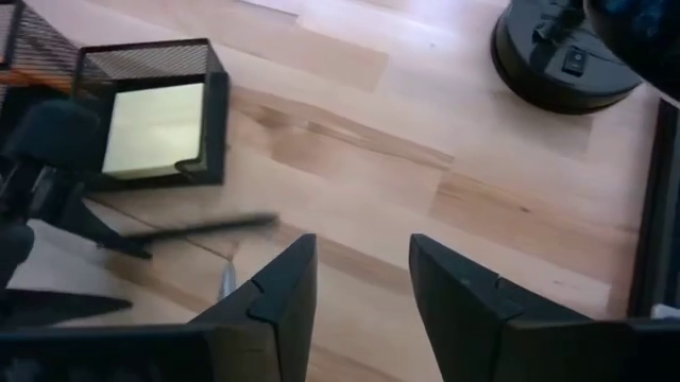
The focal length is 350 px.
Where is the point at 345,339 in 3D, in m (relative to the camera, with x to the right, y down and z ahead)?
(0.005, 0.105, 0.246)

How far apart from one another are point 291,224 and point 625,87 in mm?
282

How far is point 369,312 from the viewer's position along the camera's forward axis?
251 mm

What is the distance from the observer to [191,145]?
276mm

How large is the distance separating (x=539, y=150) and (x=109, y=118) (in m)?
0.361

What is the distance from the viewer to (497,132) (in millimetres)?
287

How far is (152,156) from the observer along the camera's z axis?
0.904 ft

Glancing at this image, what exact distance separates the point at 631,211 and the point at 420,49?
0.215 metres

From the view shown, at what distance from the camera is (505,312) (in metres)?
0.062

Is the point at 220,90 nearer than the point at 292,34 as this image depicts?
Yes

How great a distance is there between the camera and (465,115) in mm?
293

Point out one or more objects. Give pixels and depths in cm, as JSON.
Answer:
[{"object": "table", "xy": [351, 159], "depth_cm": 28.6}]

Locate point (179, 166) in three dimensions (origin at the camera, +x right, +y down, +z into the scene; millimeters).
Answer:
(-119, -19, 257)

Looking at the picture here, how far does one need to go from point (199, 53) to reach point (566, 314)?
0.982 feet

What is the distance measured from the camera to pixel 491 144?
0.931 feet

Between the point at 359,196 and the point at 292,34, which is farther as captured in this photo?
the point at 292,34

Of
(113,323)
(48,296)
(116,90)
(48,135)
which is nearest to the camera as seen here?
(48,135)

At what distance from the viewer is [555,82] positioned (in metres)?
0.270
